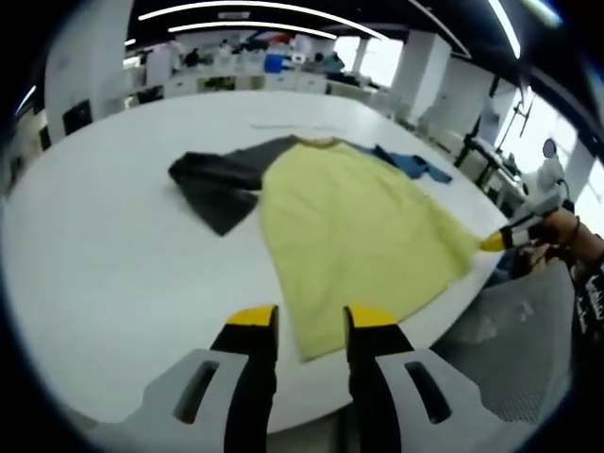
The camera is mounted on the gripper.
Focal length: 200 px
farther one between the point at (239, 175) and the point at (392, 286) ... The point at (239, 175).
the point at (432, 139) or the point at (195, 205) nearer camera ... The point at (195, 205).
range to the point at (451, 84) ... 286 centimetres.
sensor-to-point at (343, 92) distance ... 259 centimetres.
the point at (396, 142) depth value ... 61 centimetres.
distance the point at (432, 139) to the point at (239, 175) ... 493 centimetres.
